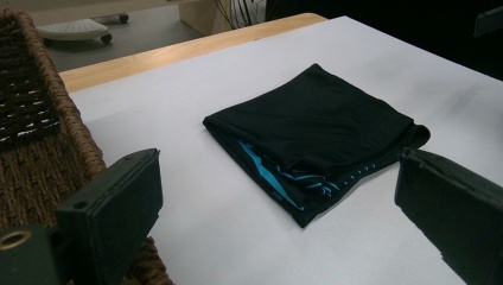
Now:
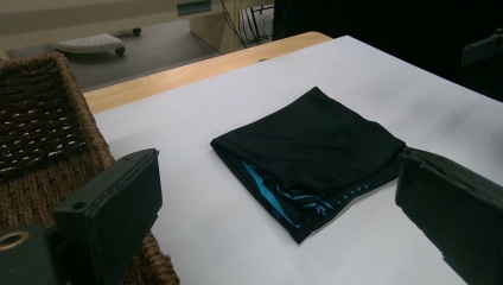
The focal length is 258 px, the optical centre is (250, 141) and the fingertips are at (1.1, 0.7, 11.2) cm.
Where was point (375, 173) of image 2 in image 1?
[383, 152]
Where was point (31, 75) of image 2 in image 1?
out of view
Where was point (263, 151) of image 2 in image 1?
[262, 129]
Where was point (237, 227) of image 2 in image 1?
[234, 211]
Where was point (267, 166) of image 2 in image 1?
[266, 144]
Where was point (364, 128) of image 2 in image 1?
[369, 105]
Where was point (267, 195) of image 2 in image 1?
[267, 176]
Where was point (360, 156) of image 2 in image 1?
[366, 134]
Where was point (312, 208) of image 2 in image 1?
[317, 189]
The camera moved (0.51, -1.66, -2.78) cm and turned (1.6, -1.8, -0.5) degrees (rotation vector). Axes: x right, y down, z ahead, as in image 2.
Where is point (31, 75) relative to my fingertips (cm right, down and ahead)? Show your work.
Match in image 1: out of view, so can't triangulate
Estimated depth: about 23.3 cm
Right of the camera: about -20.0 cm
Down from the camera: about -6.1 cm
Offset = (right, down, depth) - fingertips = (-20.0, -6.1, 23.3) - (1.1, 0.7, 11.2) = (-21.1, -6.8, 12.1) cm
Between the fingers? no
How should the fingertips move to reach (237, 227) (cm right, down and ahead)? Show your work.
Match in image 1: (234, 211)
Lens distortion: small
Corrected for the turn = (234, 211) rotated by (-1.6, 1.8, 0.5) degrees = (241, 219)
Disparity in y = 219 - 227 = -8 px, too small to triangulate
Estimated depth: about 25.3 cm
Right of the camera = (x - centre x) * depth / focal length = (237 - 250) * 25.3 / 258 = -1.3 cm
Down from the camera = (y - centre y) * depth / focal length = (227 - 141) * 25.3 / 258 = 8.4 cm
Offset = (right, down, depth) - fingertips = (-1.3, 8.4, 25.3) - (1.1, 0.7, 11.2) = (-2.4, 7.7, 14.1) cm
Between the fingers? no
